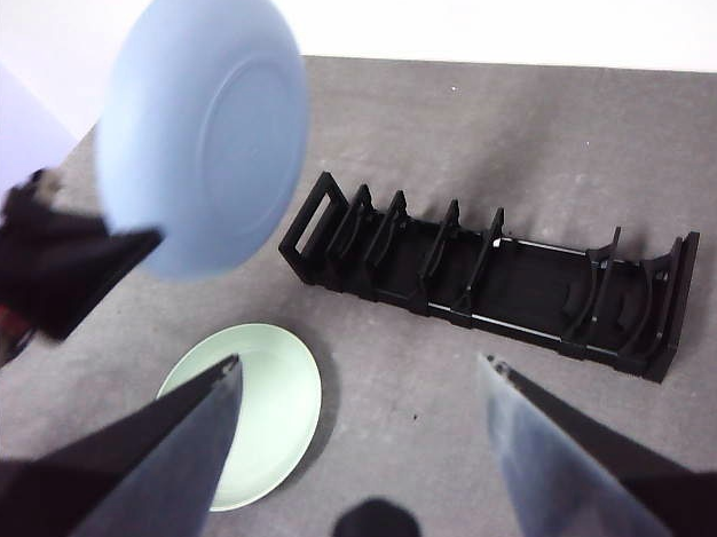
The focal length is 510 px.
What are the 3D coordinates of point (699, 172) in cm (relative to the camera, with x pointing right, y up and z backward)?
(38.0, 10.8, -57.0)

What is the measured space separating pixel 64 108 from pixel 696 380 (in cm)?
158.9

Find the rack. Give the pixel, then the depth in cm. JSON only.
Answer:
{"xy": [487, 276], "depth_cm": 57.2}

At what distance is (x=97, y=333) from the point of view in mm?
698

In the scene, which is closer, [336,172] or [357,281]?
[357,281]

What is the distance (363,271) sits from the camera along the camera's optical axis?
59.3 cm

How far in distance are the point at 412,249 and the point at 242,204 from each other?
281mm

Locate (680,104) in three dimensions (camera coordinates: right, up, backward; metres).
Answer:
(0.393, 0.200, -0.623)

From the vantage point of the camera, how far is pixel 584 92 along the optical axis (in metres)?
0.679

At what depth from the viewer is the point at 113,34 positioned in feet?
3.541

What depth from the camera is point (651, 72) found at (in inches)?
26.08

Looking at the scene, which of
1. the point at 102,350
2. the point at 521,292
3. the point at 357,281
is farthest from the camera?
the point at 102,350

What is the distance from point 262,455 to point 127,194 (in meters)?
0.329

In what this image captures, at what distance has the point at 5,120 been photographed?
55.28 inches

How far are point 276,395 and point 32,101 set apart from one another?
1337mm

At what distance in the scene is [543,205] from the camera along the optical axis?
0.609m

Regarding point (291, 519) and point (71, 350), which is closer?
point (291, 519)

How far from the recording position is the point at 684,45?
624 millimetres
